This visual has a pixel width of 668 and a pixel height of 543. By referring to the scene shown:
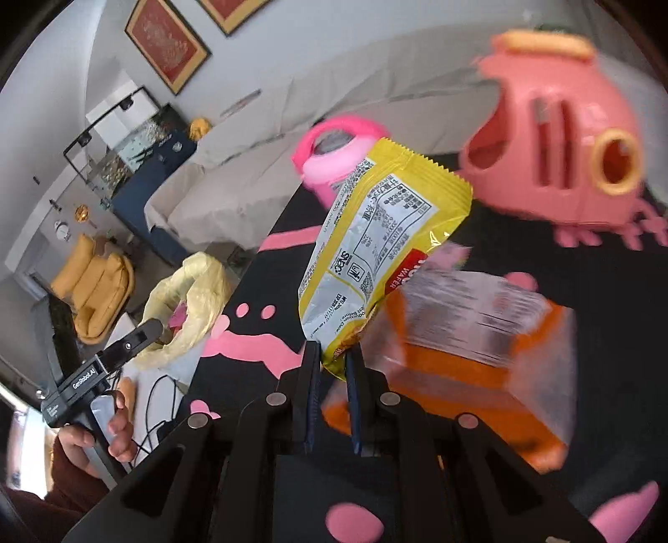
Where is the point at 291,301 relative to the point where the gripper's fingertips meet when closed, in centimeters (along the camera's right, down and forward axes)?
(-4.7, -1.6, 15.7)

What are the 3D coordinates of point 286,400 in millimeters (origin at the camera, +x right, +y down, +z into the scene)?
(-15, 37, 75)

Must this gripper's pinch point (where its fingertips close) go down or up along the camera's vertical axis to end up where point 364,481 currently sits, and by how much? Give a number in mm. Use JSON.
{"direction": "down", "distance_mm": 104}

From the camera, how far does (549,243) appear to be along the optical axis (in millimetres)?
168

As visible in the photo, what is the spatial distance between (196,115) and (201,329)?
7.291 feet

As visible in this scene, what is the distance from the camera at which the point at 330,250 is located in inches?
4.40

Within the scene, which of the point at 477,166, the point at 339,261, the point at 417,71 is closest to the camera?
the point at 339,261

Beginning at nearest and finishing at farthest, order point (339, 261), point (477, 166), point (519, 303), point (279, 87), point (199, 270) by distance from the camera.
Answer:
point (339, 261) < point (519, 303) < point (477, 166) < point (199, 270) < point (279, 87)

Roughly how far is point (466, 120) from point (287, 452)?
732mm

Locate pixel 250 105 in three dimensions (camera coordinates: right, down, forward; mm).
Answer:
(-469, -1021, 1165)

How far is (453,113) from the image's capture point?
1.794 ft

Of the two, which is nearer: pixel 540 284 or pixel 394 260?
pixel 394 260

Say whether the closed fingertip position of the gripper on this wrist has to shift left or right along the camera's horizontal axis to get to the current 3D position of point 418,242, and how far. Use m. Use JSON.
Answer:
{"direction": "right", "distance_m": 0.025}

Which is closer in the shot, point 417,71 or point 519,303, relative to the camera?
point 519,303

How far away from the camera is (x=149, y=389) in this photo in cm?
50.6

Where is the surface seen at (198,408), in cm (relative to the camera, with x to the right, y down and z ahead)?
(-16.0, 14.9, 25.0)

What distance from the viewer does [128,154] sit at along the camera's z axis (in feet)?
4.801

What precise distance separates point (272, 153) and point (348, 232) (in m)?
1.176

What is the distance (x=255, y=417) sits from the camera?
0.067m

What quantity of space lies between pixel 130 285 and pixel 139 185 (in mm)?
786

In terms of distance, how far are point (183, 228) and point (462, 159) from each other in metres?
1.610

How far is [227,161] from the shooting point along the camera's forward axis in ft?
4.980

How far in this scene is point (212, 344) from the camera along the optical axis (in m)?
0.310

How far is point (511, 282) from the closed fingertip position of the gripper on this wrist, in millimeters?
157

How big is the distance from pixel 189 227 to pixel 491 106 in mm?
1554

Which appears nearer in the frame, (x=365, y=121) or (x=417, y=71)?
(x=365, y=121)

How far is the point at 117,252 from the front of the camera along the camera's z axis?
2648 mm
